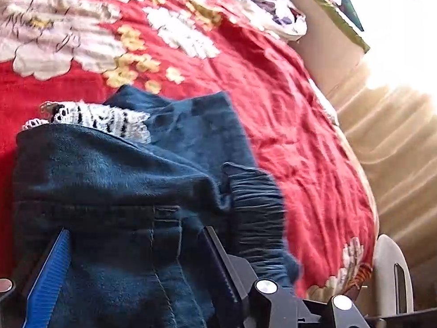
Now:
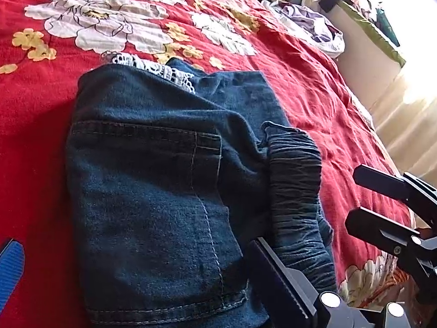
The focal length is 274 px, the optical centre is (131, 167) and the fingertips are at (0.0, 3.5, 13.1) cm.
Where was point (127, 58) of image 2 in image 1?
[71, 110]
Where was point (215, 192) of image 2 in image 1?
[177, 264]
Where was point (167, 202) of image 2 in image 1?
[125, 293]
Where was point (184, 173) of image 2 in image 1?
[143, 251]
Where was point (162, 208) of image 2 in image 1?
[120, 300]
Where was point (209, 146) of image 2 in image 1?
[168, 219]
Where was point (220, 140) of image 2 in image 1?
[180, 211]
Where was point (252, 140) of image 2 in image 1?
[215, 196]
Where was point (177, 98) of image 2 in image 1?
[131, 159]
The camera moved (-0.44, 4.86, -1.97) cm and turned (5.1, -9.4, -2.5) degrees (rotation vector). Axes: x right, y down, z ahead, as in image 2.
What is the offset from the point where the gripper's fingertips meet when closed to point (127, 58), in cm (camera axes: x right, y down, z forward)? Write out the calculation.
Same point in image 1: (71, 110)
Lens distortion: small
Corrected for the turn = (71, 110) rotated by (-5.1, 9.4, 2.5) degrees = (119, 135)
Shift in y = 135 - 58 = 77 px
Pixels from centre = 135 - 167 = -32 px
Depth = (focal length * move down - pixels from centre * move ahead) / shift = (274 * 4.86 - (-32) * (-1.97)) / 77 = (1331.64 - 63.04) / 77 = 1268.6 / 77 = 16.5 cm
Right of the camera: about -0.3 cm
Down from the camera: about -6.9 cm
From the fingertips = (right, down, depth) - fingertips = (-0.3, -6.9, 16.5) - (0.0, 3.5, 13.1) = (-0.3, -10.4, 3.4) cm
Would closing now pinch that exact spot? no
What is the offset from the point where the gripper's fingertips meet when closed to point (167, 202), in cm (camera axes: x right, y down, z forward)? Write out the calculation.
Same point in image 1: (125, 293)
Lens distortion: noticeable, but triangulation still works here
Corrected for the turn = (125, 293) rotated by (-5.1, 9.4, 2.5) degrees = (165, 326)
Shift in y = 326 - 202 = 124 px
Pixels from centre = 326 - 167 = 159 px
Depth = (focal length * move down - pixels from centre * move ahead) / shift = (274 * 4.86 - 159 * (-1.97)) / 124 = (1331.64 - (-313.23)) / 124 = 1644.87 / 124 = 13.3 cm
Right of the camera = (x - centre x) * depth / focal length = (167 - 131) * 13.3 / 274 = 1.7 cm
Down from the camera = (y - centre y) * depth / focal length = (202 - 167) * 13.3 / 274 = 1.7 cm
From the fingertips = (right, down, depth) - fingertips = (1.7, 1.7, 13.3) - (0.0, 3.5, 13.1) = (1.7, -1.8, 0.2) cm
Would closing now pinch that exact spot? maybe
